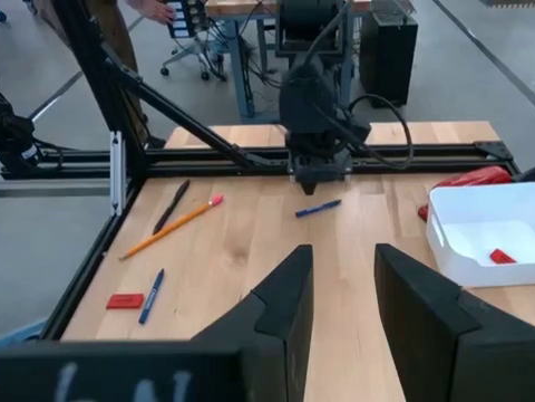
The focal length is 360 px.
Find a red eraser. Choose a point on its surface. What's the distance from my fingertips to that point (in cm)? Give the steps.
Where the fingertips would meet: at (349, 261), depth ≈ 10.9 cm
Red eraser: at (128, 300), depth ≈ 51.5 cm
Ahead = object depth - fingertip depth = 51.5 - 10.9 = 40.6 cm
Right of the fingertips ≈ -27.7 cm
Down from the fingertips ≈ 12.6 cm
Total distance = sqrt(ahead^2 + right^2 + down^2) = sqrt(40.6^2 + (-27.7)^2 + 12.6^2) = 50.7 cm
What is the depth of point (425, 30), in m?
3.966
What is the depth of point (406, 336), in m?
0.087
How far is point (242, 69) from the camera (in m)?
2.171
